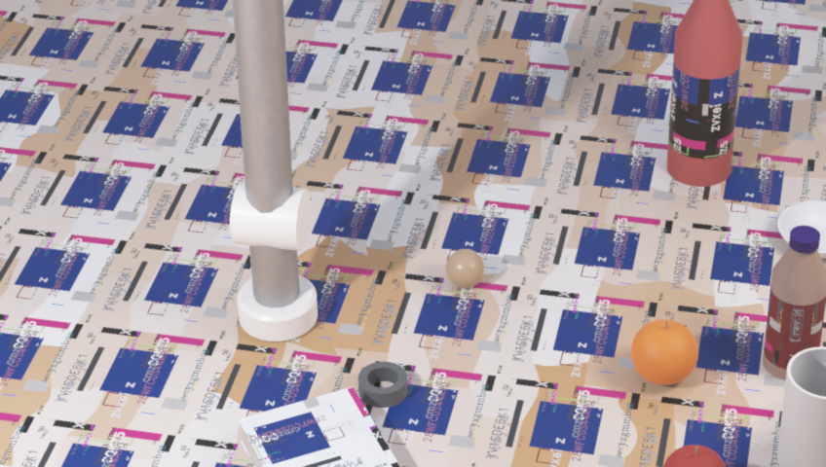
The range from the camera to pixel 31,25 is 9 ft.
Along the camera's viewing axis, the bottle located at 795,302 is 7 ft out.
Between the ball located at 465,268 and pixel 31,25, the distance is 3 ft.
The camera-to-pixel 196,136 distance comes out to 8 ft.
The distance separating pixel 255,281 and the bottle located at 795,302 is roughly 2 ft.
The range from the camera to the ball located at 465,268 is 7 ft.
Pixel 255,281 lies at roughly 7 ft from the camera.
